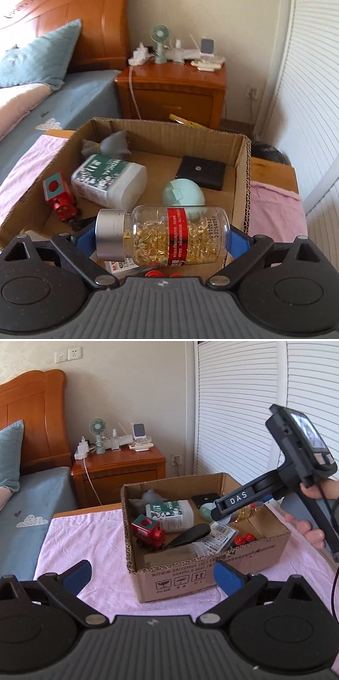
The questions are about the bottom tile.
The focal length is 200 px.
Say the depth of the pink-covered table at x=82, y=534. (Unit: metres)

approximately 0.382 m

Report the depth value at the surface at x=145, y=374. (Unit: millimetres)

approximately 1024 mm

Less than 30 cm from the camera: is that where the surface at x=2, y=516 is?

nope

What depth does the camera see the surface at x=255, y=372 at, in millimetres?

approximately 595 mm

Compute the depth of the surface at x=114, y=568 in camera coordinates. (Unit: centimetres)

approximately 31.3 cm

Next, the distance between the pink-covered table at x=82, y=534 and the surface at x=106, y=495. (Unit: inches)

approximately 23.9 in

